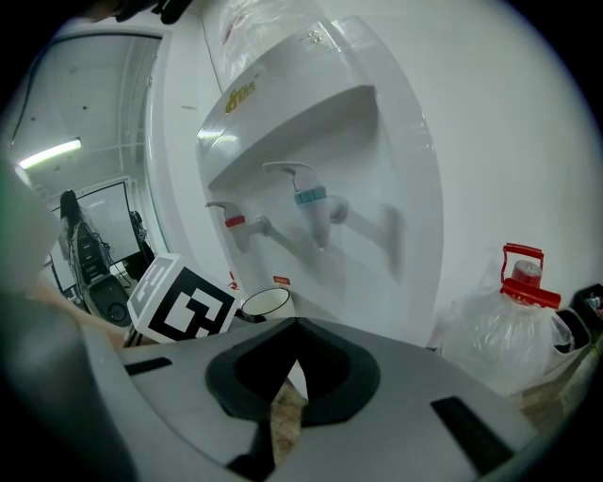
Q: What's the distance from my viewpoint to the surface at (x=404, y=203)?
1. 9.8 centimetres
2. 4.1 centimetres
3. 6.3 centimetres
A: 1
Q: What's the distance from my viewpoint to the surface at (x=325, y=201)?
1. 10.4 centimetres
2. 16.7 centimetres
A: 1
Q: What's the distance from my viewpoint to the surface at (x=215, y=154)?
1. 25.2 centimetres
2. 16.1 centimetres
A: 2
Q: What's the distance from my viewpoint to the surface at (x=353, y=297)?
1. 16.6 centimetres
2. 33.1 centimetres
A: 1
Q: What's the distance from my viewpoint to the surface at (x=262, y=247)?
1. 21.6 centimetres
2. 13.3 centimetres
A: 1
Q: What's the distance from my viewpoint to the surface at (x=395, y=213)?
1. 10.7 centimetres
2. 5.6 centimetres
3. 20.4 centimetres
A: 1
